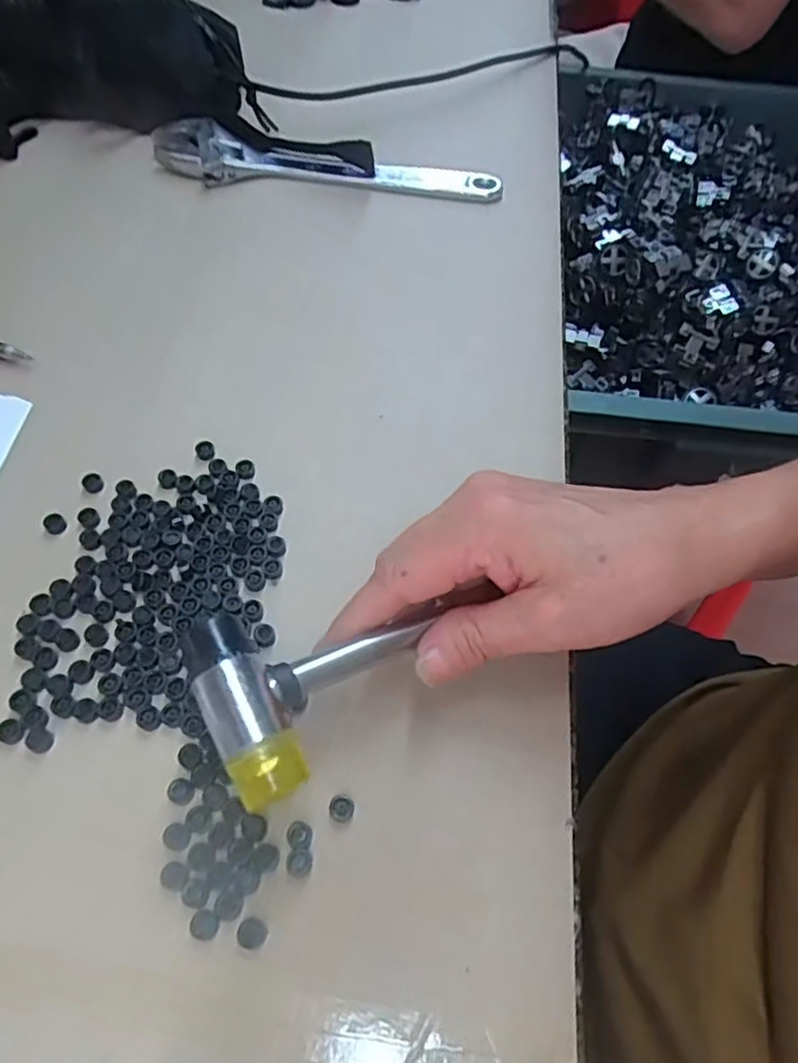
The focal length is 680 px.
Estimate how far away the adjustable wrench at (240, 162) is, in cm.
47.4
